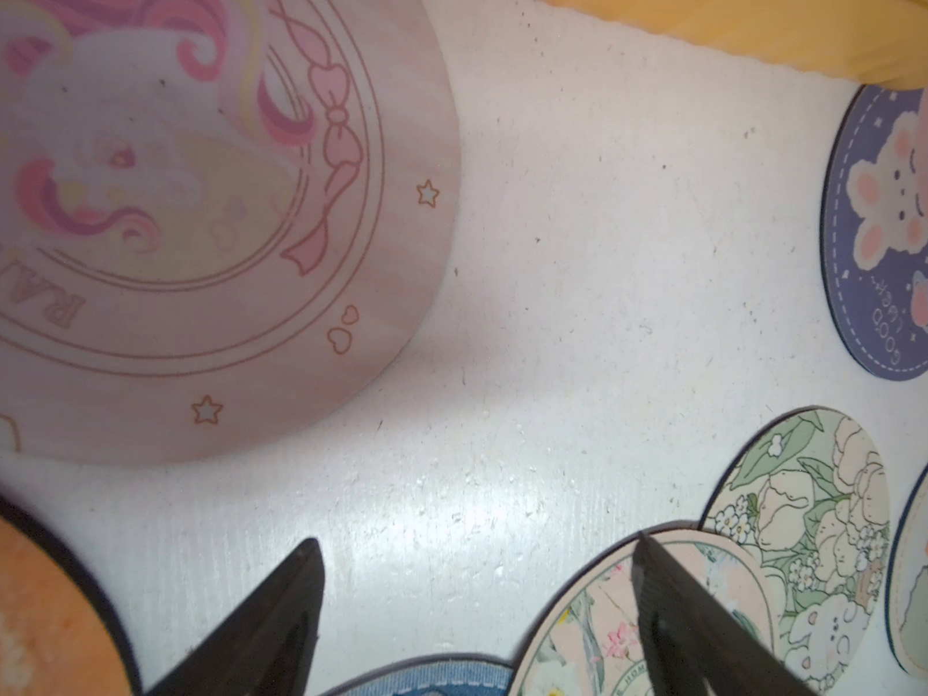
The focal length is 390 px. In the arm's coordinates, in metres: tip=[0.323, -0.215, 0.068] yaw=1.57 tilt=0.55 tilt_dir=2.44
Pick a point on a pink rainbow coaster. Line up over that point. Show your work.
Pink rainbow coaster: pixel (156, 210)
Where the gripper would land: (419, 480)
Gap right in the image: about -0.076 m
Gap up in the image: about 0.085 m
Image right, in the arm's axes = (cos(yaw), sin(yaw)) = (cos(1.57), sin(1.57)) = (0.001, 1.000)
Image up, in the arm's axes = (-sin(yaw), cos(yaw)) = (-1.000, 0.001)
Move = gap right * image right + gap up * image up = -0.076 * (0.001, 1.000) + 0.085 * (-1.000, 0.001) = (-0.085, -0.076) m
Target = tip + move = (0.323, -0.215) + (-0.085, -0.076) = (0.238, -0.291) m
Length of the move = sqrt((-0.085)^2 + (-0.076)^2) = 0.114 m
Lined up before the move (within 0.02 m)? 0.114 >= 0.02, so no
